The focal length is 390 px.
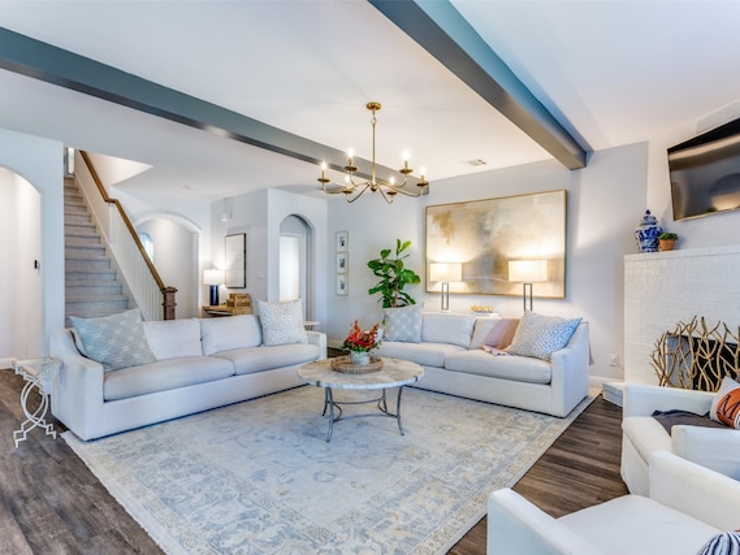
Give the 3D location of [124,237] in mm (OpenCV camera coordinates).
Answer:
(-3817, -630, 6279)

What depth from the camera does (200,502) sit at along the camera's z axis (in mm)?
2164

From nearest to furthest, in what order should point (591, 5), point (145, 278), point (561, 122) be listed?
point (591, 5) → point (561, 122) → point (145, 278)

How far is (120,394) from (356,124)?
9.83 ft

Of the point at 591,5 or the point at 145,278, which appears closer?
the point at 591,5

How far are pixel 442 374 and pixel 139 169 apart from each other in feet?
16.3

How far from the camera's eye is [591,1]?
6.54ft

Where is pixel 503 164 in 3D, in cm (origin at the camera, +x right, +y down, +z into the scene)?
(172, -144, 491)

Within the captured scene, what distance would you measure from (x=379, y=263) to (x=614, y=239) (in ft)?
10.4

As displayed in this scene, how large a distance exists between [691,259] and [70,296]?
7.30 metres

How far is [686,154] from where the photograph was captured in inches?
136

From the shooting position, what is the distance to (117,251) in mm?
6276

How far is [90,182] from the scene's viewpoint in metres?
6.71

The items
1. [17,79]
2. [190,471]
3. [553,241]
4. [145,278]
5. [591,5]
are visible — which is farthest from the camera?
[145,278]

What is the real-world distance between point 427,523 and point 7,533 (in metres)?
2.02

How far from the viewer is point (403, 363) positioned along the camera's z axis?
345 cm

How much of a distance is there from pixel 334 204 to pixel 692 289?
211 inches

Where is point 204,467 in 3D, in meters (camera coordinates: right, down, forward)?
(-1.05, 1.22, 2.56)

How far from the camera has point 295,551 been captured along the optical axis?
1.76 m

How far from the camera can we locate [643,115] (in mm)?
3340

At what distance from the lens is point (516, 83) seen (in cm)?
276

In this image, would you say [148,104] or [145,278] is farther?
[145,278]

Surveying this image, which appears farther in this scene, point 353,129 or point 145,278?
point 145,278
